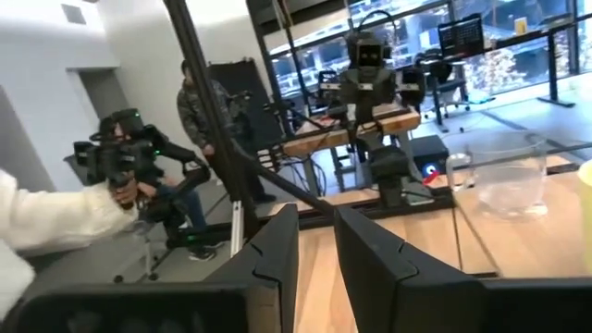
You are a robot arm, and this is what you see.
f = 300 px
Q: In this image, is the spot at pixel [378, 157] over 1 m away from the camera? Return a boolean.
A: False
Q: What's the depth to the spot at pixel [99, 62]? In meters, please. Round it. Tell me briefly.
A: Roughly 4.0 m.
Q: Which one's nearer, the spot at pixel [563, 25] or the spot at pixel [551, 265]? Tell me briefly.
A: Closer: the spot at pixel [551, 265]
